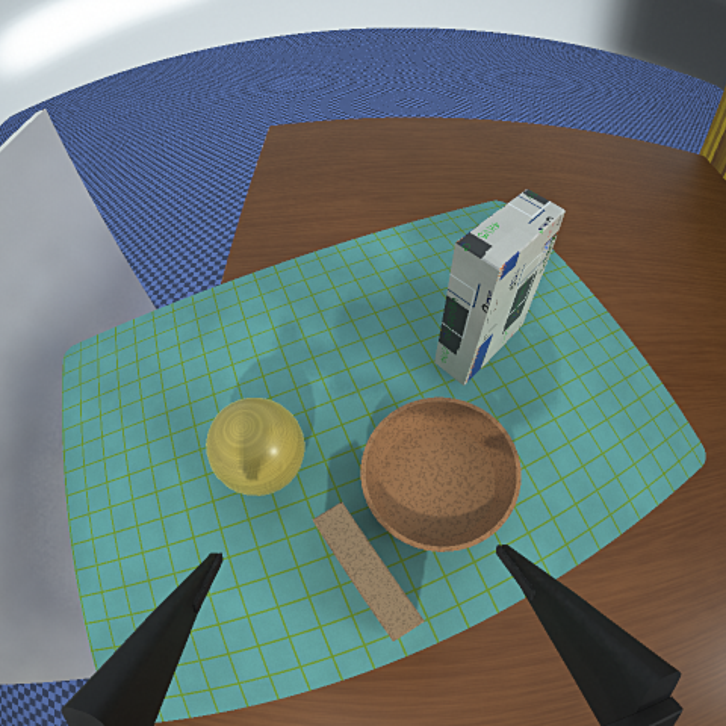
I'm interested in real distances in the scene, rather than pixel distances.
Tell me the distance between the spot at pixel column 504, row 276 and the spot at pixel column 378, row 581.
about 15.7 cm

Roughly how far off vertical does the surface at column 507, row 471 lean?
about 20 degrees

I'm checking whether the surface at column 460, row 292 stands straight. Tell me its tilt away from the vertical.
about 0 degrees

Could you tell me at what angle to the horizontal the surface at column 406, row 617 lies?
about 0 degrees

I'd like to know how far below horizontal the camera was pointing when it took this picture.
about 57 degrees

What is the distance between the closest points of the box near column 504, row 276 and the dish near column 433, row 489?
about 2.5 cm

